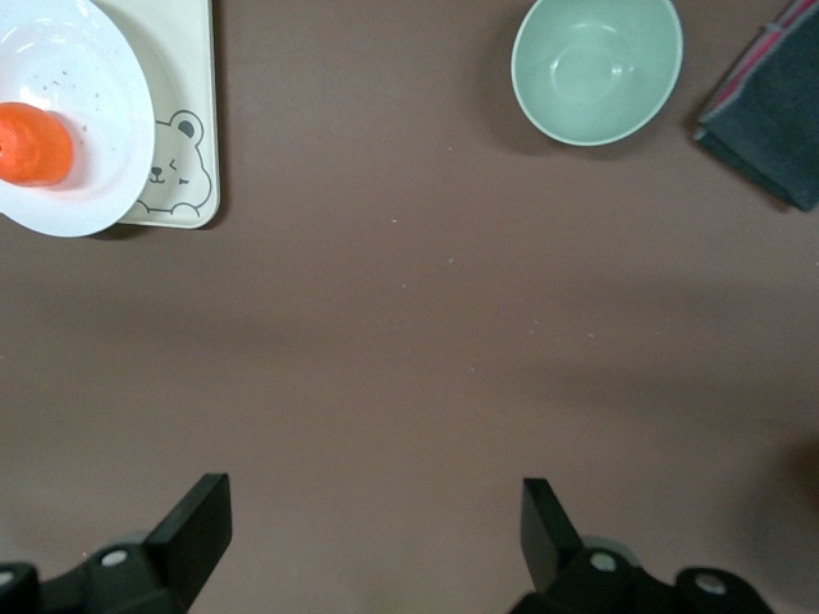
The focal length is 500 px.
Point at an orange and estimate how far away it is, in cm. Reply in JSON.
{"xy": [35, 143], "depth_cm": 44.9}
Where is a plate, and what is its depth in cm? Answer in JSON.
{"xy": [69, 64], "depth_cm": 48.0}
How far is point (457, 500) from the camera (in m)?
0.539
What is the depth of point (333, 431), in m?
0.541
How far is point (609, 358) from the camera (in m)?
0.473
